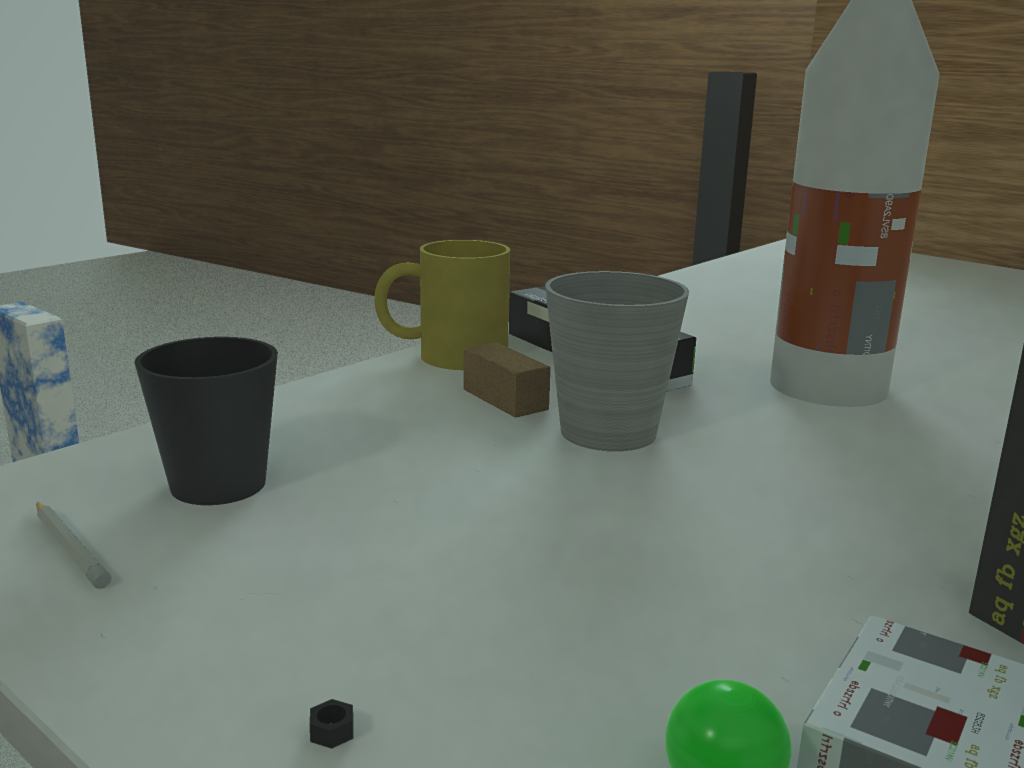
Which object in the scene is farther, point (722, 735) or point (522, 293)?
point (522, 293)

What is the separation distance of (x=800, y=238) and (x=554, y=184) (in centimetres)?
312.9

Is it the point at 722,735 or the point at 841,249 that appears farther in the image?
the point at 841,249

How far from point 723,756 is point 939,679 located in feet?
0.339

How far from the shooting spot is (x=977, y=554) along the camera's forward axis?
515 millimetres

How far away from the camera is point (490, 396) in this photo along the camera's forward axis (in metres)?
0.705

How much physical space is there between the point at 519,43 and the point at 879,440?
3303mm

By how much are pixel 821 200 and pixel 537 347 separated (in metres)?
0.267

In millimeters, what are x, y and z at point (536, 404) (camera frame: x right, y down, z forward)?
(17, 14, 691)

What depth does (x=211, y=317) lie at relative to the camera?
404.8cm

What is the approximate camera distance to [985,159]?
3.840ft

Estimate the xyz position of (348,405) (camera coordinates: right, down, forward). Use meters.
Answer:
(-0.116, 0.015, 0.700)

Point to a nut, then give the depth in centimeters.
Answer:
(325, 726), 36.4 centimeters

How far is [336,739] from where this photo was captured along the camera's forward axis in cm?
36.5

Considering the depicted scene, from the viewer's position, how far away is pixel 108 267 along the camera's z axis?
15.896 ft

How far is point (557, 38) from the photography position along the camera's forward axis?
11.784 ft

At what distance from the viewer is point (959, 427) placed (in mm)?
686

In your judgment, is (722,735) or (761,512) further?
(761,512)
